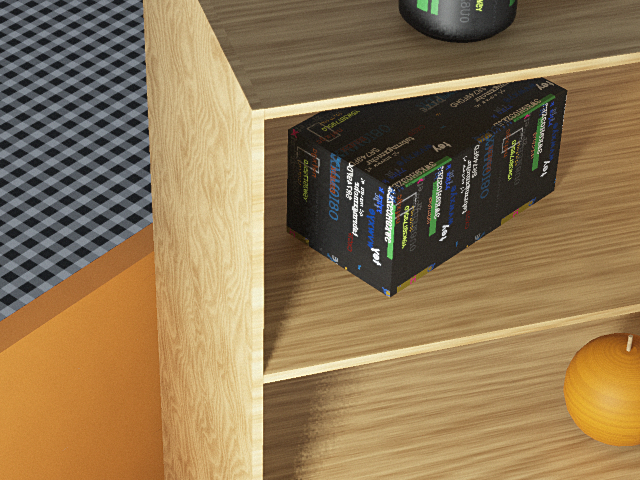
From where this photo was taken, how far away is the box at pixel (420, 175)? Reply in plain English.
Answer: 0.841m or so.
Tell me the distance from the viewpoint to the spot at pixel (163, 433). Reply in plain English.
Answer: The depth is 1.133m.
What distance is the spot at pixel (132, 11) from the camera at? Reply in plain English.
Answer: Maybe 3.022m.
Next, the distance between the spot at pixel (169, 183) and the spot at pixel (132, 11). Reply in plain English.
Answer: roughly 2.113m
In this photo, does the spot at pixel (169, 183) lie less than 0.54m from the point the shot was taken from? True or false?
Answer: false
